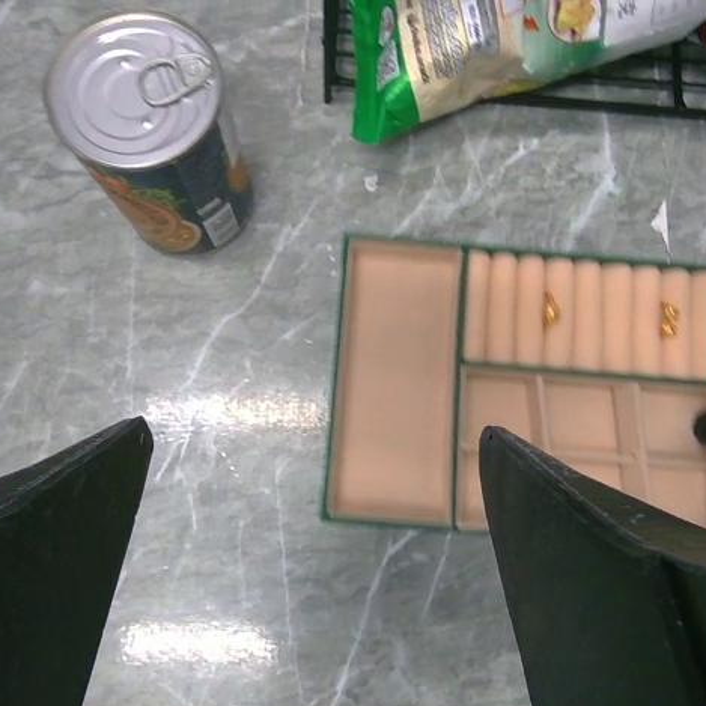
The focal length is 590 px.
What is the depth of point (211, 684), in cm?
30.6
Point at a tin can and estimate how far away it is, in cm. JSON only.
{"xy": [134, 83], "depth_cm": 24.6}
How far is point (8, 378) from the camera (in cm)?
33.2
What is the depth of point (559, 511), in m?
0.10
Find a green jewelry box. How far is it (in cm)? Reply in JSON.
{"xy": [593, 354], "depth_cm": 31.8}
